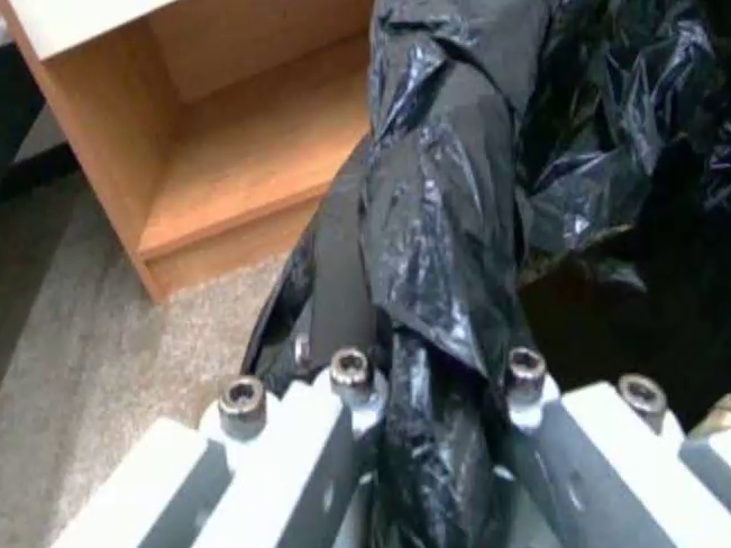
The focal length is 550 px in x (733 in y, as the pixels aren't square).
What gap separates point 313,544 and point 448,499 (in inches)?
0.87

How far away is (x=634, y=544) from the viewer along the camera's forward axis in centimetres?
7.1

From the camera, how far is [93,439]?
62.2 cm

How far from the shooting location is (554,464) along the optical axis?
89mm

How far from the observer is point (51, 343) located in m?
0.743

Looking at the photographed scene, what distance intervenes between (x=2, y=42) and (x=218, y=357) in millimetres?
365

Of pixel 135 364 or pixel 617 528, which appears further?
pixel 135 364

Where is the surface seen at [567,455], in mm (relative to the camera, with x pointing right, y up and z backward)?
(31, -21, -85)

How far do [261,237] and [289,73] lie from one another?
0.259 meters

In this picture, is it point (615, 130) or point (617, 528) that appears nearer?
point (617, 528)

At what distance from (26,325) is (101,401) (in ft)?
0.740

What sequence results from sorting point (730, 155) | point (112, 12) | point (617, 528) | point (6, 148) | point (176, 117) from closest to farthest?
1. point (617, 528)
2. point (730, 155)
3. point (112, 12)
4. point (6, 148)
5. point (176, 117)

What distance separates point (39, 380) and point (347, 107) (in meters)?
0.489

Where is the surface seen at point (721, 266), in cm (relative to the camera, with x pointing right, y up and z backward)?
(13.4, 0.2, -21.1)

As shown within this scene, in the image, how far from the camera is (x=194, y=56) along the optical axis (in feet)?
2.875

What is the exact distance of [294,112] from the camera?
0.780 meters

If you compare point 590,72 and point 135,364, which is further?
point 135,364

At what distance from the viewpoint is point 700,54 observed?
0.177 m

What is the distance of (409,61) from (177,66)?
2.795ft

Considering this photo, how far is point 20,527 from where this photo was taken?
578mm

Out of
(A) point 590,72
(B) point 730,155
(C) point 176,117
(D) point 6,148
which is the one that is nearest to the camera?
(A) point 590,72

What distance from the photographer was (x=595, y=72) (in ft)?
0.522

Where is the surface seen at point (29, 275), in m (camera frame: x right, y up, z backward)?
(-0.536, -0.002, -0.854)
